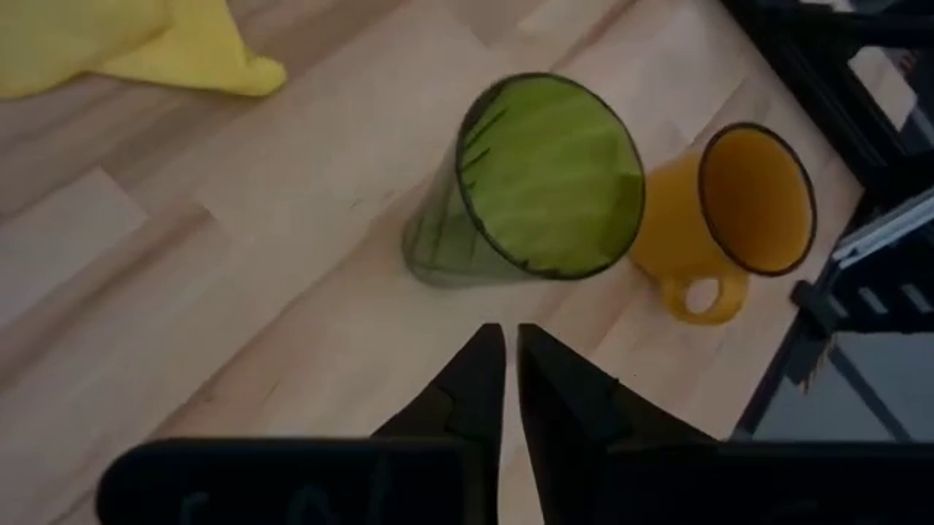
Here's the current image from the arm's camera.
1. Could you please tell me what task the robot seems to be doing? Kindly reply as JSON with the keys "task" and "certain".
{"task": "reaching towards drinkware, possibly to pick it up", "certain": false}
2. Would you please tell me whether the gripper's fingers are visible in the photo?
Yes, they are.
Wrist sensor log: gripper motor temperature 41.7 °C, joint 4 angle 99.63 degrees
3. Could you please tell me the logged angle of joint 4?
99.63 degrees
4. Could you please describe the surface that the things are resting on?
They are resting on a light wooden surface with a visible grain.
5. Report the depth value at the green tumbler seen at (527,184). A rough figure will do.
approx. 27 centimeters
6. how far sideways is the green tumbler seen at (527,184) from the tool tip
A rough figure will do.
right: 2 centimeters
